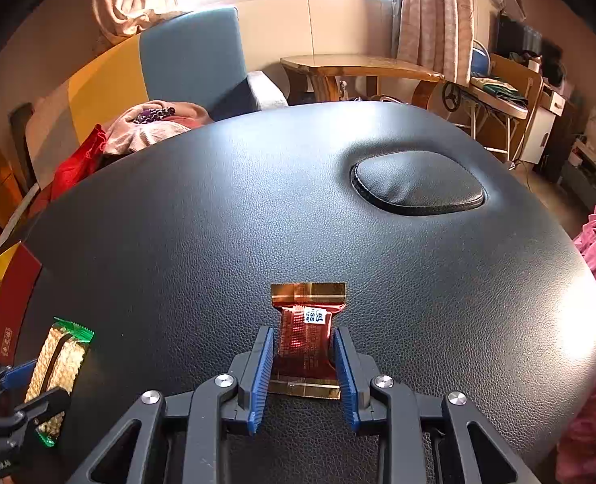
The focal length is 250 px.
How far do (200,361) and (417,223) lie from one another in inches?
7.73

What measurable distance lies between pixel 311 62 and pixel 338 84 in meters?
0.129

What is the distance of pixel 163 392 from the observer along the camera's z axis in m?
0.117

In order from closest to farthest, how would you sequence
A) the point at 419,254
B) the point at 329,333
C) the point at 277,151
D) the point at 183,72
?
the point at 329,333 → the point at 419,254 → the point at 277,151 → the point at 183,72

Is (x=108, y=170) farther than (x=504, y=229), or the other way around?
(x=108, y=170)

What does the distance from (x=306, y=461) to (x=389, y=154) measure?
30.5 cm

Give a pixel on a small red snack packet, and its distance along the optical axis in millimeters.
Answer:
[305,341], 117 millimeters

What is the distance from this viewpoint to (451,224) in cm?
19.2

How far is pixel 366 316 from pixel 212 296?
10.5cm

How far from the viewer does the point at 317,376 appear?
0.365ft

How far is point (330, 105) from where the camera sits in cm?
40.5

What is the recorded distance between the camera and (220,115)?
819mm

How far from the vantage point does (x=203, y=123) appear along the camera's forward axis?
755 mm

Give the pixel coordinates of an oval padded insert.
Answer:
[418,184]

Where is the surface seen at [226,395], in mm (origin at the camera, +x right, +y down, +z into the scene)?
(-24, 50, 67)

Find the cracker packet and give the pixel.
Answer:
(60, 361)

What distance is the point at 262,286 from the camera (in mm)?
166

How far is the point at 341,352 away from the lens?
9.4 centimetres

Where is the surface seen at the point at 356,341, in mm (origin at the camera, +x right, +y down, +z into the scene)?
(35, 58, 134)

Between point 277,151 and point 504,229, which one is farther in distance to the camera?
point 277,151
